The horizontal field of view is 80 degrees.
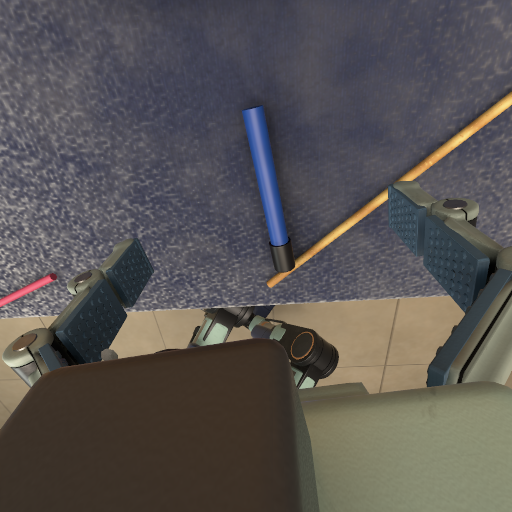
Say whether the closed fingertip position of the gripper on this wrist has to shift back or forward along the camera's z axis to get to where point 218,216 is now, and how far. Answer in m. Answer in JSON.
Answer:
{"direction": "forward", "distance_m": 0.101}

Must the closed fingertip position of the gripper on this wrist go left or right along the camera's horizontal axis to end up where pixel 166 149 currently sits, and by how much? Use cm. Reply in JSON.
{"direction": "left", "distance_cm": 7.4}

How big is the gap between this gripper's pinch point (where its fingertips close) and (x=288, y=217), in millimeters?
106

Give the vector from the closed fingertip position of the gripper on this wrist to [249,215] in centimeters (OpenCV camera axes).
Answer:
(-0.8, -2.2, 10.0)

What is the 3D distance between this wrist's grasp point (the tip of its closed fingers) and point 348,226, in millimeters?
123

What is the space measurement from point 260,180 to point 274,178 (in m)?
0.01

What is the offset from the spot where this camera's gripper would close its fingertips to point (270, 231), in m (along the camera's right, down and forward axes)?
(0.010, -0.007, 0.091)

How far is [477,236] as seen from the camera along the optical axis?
0.10 m

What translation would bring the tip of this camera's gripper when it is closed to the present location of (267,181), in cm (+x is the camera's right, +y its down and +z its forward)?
(0.6, -4.4, 6.6)

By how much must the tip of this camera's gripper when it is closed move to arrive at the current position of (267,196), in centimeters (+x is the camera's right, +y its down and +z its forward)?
(0.7, -3.4, 7.3)

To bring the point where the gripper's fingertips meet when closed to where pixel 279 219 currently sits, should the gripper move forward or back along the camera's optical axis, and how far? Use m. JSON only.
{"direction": "forward", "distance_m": 0.084}

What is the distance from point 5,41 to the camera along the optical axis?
208 mm

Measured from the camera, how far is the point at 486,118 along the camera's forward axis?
0.720 ft

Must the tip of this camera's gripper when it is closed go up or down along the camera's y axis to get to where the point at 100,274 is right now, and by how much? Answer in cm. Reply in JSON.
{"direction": "down", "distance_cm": 2.3}

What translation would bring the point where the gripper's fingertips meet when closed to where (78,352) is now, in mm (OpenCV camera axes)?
(-72, 51, -53)

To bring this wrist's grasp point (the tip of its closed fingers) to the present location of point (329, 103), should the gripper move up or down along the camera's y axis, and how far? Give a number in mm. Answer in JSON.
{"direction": "up", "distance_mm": 98}

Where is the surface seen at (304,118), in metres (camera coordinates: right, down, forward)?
(0.036, -0.103, 0.229)

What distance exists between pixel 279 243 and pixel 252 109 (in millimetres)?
108

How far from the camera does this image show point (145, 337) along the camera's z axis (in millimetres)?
1355

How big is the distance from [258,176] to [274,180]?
0.01m
